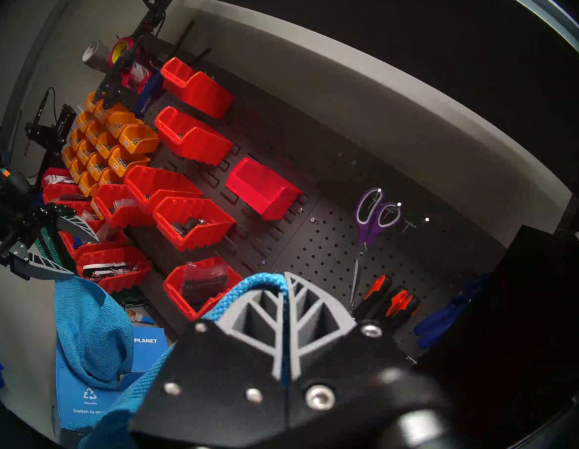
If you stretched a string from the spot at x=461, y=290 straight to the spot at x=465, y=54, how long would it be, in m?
Roughly 0.420 meters in a straight line.

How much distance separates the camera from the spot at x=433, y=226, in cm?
Approximately 46.0 centimeters.

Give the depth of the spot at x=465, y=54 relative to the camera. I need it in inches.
The depth is 11.6 inches.

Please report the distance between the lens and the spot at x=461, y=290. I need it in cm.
Looks like 44.0 centimeters.

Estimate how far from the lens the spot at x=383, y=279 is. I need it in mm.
It's 464 millimeters away.

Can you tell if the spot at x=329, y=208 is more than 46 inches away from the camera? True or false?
false

